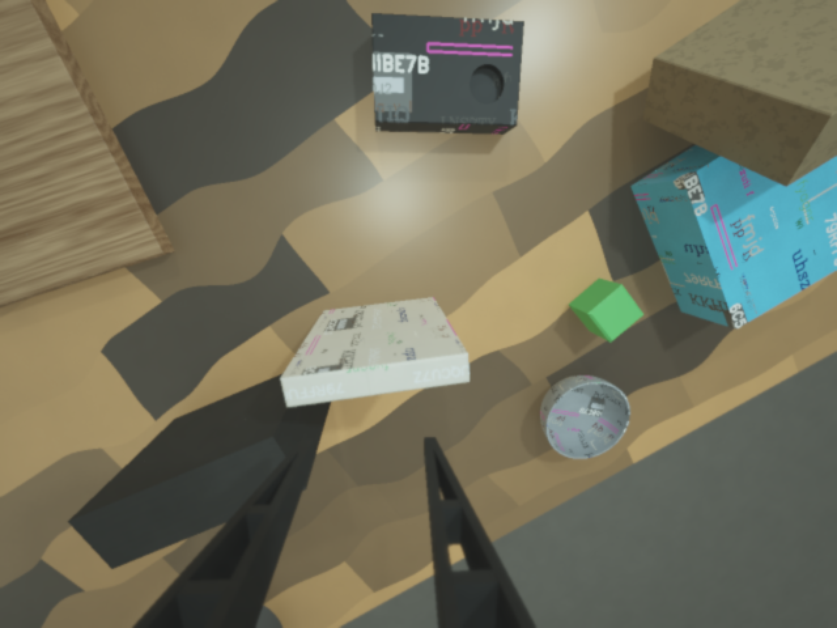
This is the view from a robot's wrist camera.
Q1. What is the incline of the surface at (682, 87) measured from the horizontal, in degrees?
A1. 90°

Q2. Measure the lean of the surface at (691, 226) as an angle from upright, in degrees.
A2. 0°

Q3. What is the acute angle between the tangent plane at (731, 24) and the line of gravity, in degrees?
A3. 37°

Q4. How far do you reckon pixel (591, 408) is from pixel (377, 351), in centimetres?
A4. 17 cm

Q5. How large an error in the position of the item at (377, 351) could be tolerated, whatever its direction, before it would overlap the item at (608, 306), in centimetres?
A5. 8 cm

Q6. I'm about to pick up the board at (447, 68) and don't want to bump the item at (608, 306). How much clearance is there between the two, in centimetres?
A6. 10 cm

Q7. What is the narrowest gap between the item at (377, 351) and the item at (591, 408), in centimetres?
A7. 9 cm

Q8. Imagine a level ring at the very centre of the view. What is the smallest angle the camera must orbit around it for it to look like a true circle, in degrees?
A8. 17°

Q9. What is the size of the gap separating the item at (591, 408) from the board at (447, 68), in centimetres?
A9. 14 cm

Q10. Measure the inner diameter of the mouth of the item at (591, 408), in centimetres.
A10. 5 cm

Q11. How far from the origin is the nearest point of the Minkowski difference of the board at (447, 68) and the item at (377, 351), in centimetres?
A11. 9 cm

